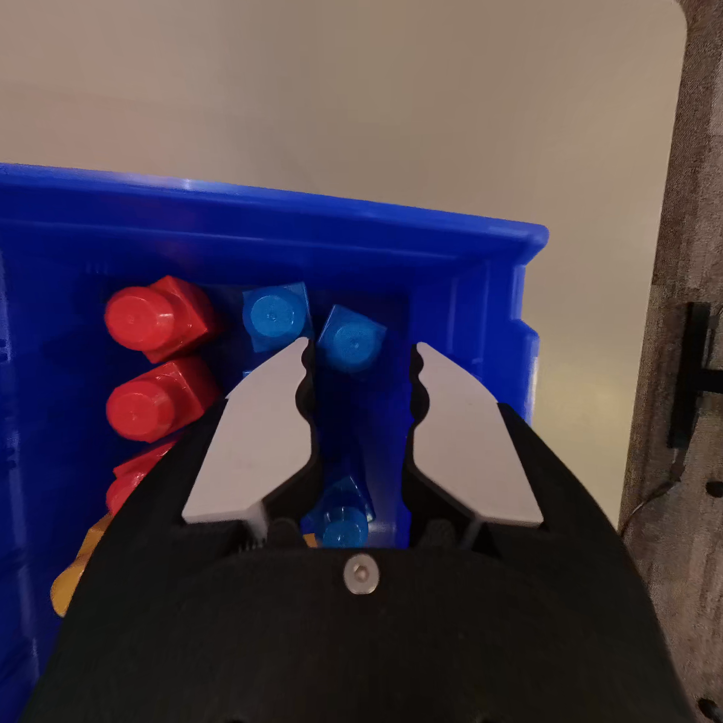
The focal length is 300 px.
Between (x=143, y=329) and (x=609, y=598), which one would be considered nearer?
(x=609, y=598)

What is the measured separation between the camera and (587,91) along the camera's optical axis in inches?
7.81

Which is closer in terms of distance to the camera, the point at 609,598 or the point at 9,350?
the point at 609,598

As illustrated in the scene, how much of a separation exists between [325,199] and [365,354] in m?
0.073

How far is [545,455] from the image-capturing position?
7.6 cm

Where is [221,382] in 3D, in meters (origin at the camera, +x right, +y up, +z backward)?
(-0.086, -0.013, -0.187)

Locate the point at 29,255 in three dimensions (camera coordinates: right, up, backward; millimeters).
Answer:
(-144, 46, -132)

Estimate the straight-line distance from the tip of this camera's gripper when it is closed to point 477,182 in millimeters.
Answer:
141

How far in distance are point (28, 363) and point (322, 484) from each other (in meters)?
0.149

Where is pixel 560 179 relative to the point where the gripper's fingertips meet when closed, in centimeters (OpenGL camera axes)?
(13.3, 11.4, -5.8)

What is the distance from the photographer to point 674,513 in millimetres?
1255

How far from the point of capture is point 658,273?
1.109 m

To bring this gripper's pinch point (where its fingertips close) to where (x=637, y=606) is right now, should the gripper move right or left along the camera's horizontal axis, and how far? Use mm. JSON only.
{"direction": "right", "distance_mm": 46}

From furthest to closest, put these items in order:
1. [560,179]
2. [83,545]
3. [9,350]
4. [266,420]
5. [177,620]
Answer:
[560,179] > [83,545] > [9,350] > [266,420] > [177,620]

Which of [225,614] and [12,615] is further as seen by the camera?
[12,615]

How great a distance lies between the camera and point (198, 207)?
9.1 cm

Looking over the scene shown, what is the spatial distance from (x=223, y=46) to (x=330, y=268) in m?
0.146

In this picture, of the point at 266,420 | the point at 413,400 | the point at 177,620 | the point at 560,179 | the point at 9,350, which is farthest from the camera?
the point at 560,179

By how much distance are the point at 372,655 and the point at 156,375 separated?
146mm

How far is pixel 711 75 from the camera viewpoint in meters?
1.043

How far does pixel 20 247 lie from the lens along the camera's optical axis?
12.4 cm

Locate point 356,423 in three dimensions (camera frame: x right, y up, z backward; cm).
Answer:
(-0.3, -4.1, -20.0)

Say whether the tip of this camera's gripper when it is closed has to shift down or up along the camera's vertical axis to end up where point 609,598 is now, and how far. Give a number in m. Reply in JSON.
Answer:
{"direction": "down", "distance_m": 0.048}

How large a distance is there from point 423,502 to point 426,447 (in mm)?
13

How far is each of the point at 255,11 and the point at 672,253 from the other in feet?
5.022

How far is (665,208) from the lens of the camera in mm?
1082

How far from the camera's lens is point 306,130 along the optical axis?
0.588 ft
